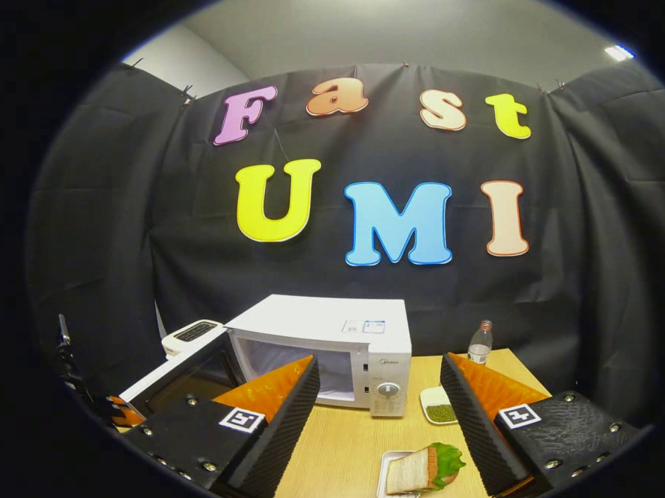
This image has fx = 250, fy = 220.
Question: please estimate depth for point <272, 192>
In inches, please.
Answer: Its depth is about 29.2 in.

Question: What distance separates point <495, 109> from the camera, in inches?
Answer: I'd estimate 24.2 in.

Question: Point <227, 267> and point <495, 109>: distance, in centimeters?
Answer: It's about 122.0 cm.

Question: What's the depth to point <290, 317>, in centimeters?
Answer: 53.4 cm from the camera.

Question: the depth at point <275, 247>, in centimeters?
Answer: It's roughly 74.9 cm from the lens.

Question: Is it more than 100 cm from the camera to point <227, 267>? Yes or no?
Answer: No.

